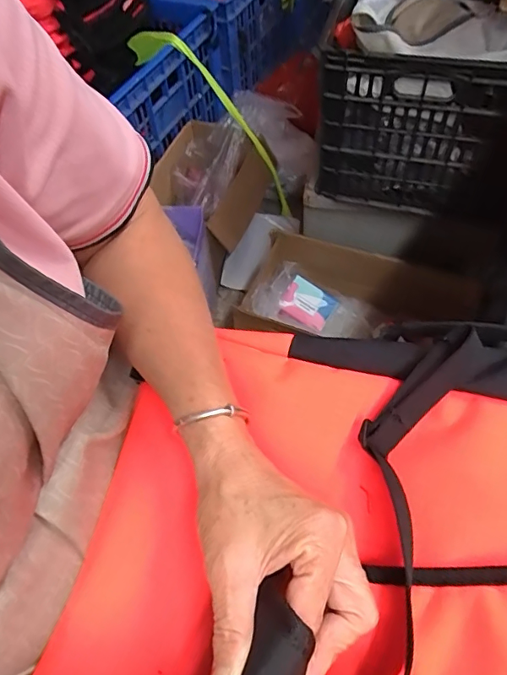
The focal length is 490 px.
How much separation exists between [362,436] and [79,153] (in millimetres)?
244

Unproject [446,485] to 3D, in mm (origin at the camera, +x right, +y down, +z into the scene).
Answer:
(120, 92, 306)

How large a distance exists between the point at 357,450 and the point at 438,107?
2.110 feet

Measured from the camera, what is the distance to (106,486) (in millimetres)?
342

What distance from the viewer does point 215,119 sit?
1435mm

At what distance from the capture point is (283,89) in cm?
159.0

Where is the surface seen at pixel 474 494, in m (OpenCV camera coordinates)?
(0.133, 0.095, 0.297)

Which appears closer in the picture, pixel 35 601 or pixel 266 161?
pixel 35 601

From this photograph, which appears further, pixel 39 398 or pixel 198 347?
pixel 198 347

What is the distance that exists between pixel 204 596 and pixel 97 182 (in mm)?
264

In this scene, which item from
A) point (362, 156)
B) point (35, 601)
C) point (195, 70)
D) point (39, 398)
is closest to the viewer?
point (39, 398)

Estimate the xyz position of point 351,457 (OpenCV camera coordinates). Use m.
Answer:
(0.067, 0.082, 0.337)

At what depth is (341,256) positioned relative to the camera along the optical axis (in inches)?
41.27

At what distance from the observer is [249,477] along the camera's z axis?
276mm

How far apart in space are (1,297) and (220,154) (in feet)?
4.031

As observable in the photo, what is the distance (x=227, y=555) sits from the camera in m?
0.247

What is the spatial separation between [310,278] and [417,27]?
53.8 centimetres

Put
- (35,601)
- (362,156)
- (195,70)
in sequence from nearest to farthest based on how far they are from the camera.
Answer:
1. (35,601)
2. (362,156)
3. (195,70)

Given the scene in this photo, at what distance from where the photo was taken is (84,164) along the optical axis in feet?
0.937

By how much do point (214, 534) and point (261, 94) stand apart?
5.213 feet

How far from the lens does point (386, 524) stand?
321mm

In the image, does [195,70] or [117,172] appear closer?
[117,172]

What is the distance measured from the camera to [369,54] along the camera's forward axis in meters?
0.729
